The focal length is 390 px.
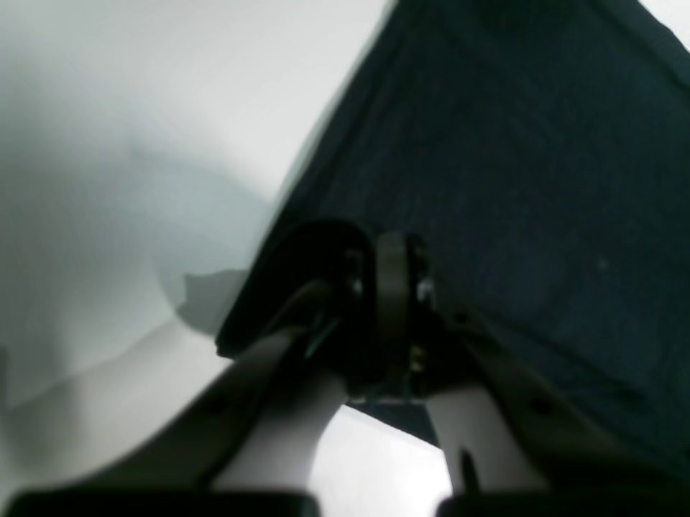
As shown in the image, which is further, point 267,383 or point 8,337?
point 8,337

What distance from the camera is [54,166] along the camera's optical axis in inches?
6.05

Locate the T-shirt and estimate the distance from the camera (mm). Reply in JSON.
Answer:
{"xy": [560, 215], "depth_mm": 232}

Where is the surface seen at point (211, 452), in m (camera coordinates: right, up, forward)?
(-0.018, -0.027, 0.055)

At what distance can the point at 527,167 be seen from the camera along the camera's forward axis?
0.746 ft

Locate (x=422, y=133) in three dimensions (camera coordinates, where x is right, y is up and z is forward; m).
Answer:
(0.042, 0.067, 0.207)

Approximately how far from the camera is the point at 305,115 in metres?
0.18

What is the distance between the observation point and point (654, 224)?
25.3 centimetres

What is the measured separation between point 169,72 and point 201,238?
7.0 cm

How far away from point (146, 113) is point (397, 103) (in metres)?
0.12

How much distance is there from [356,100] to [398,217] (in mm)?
61

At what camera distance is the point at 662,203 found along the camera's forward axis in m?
0.26

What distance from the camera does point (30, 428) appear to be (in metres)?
0.14

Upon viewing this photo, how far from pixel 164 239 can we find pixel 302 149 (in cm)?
7.0

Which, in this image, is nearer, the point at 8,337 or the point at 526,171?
the point at 8,337

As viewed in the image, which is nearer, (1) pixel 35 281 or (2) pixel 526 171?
(1) pixel 35 281

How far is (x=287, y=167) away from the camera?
7.07 inches

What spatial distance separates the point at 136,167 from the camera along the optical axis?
161 mm
